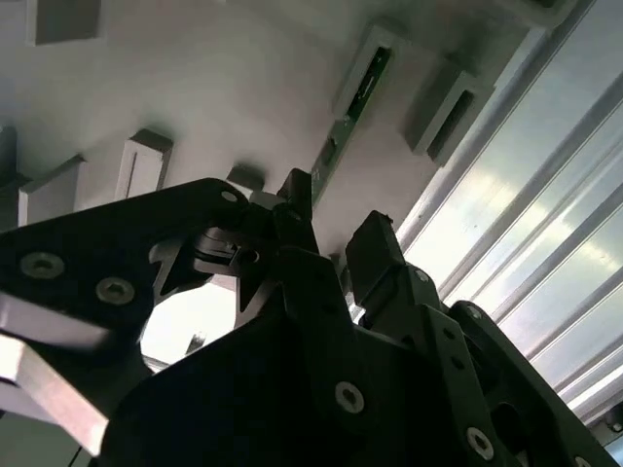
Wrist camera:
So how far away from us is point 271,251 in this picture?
Maybe 0.112 m.
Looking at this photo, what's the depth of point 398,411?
Around 0.075 m.
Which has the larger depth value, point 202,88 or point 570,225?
Point 570,225, it's more distant.
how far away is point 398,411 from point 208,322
It comes to 0.200 m.
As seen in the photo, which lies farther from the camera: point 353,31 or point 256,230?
Probably point 353,31.
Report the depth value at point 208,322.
Point 208,322 sits about 0.255 m away.
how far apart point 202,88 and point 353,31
I get 0.068 m.
